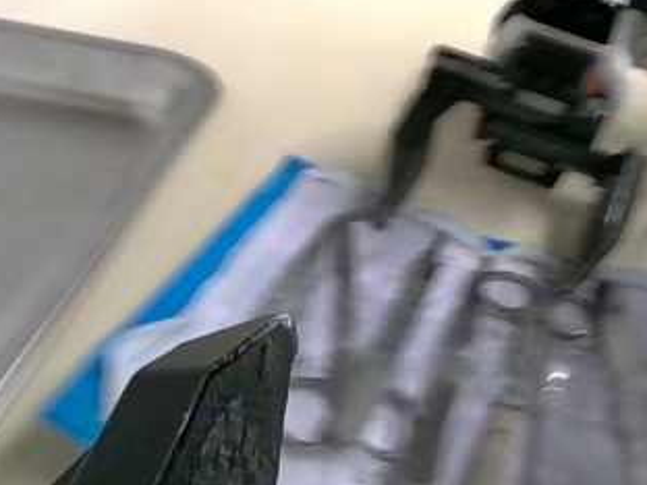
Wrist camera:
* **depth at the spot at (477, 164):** 388 millimeters
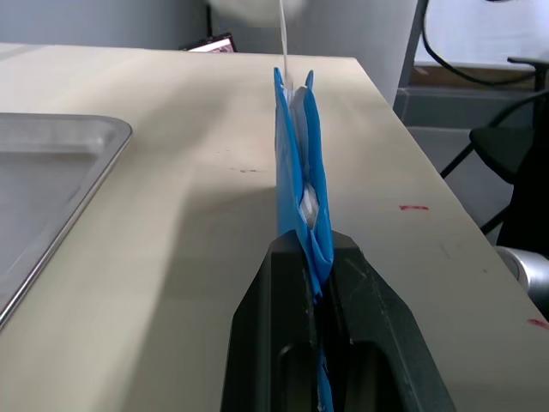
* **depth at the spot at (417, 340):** 61 millimeters
